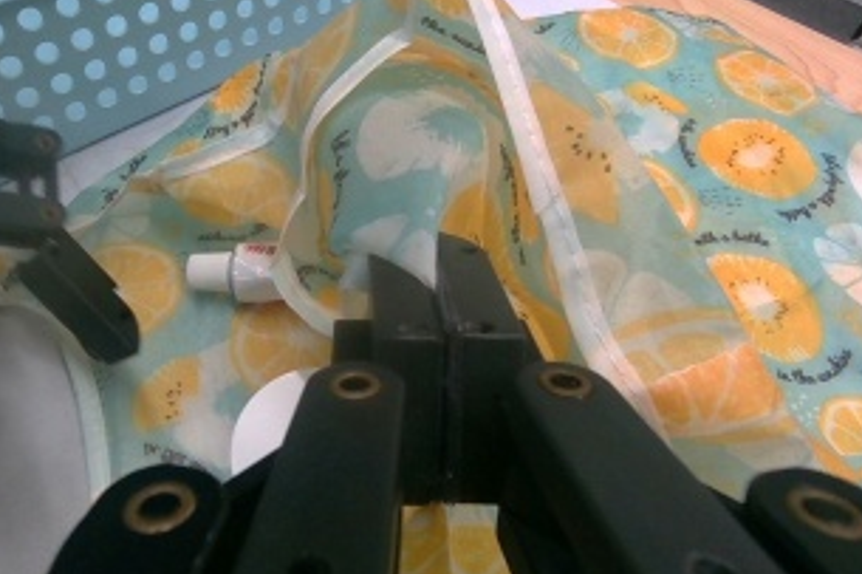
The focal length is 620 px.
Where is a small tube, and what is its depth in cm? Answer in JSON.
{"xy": [235, 270], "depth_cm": 21.8}
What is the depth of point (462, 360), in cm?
7.9
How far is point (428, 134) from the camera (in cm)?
12.8
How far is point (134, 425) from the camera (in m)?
0.203
